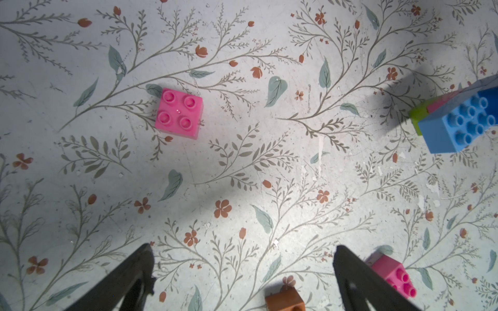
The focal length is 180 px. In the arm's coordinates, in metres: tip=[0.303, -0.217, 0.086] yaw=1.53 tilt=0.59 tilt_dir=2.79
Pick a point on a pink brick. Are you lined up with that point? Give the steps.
Pink brick: at (180, 106)
Where the gripper would land: (234, 220)
Error right in the image ≈ -0.046 m
Error up in the image ≈ 0.092 m
Image right, in the arm's axes = (cos(yaw), sin(yaw)) = (cos(1.53), sin(1.53)) = (0.041, 0.999)
Image up, in the arm's axes = (-sin(yaw), cos(yaw)) = (-0.999, 0.041)
Move = error right × image right + error up × image up = -0.046 × (0.041, 0.999) + 0.092 × (-0.999, 0.041) = (-0.094, -0.042) m
Goal = tip + move = (0.303, -0.217) + (-0.094, -0.042) = (0.209, -0.259) m
Length of the move = √((-0.094)² + (-0.042)²) = 0.103 m
Lined up (within 0.02 m)? 0.103 ≥ 0.02, so no
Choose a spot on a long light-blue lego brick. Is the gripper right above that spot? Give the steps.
Long light-blue lego brick: at (454, 117)
Where the gripper would land: (234, 220)
Error right in the image ≈ 0.179 m
Error up in the image ≈ 0.084 m
Image right, in the arm's axes = (cos(yaw), sin(yaw)) = (cos(1.53), sin(1.53)) = (0.041, 0.999)
Image up, in the arm's axes = (-sin(yaw), cos(yaw)) = (-0.999, 0.041)
Move = error right × image right + error up × image up = 0.179 × (0.041, 0.999) + 0.084 × (-0.999, 0.041) = (-0.077, 0.182) m
Goal = tip + move = (0.303, -0.217) + (-0.077, 0.182) = (0.226, -0.035) m
Length of the move = √((-0.077)² + 0.182²) = 0.198 m
Lined up (within 0.02 m)? 0.198 ≥ 0.02, so no
